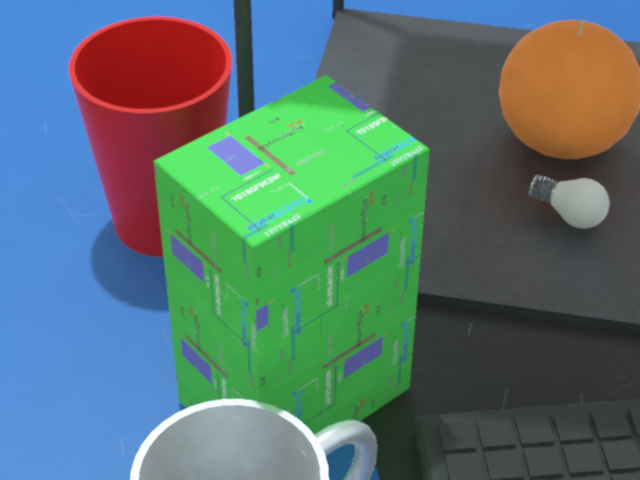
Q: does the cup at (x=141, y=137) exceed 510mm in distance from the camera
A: Yes.
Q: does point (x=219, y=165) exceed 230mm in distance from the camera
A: Yes.
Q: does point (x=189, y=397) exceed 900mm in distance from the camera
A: No.
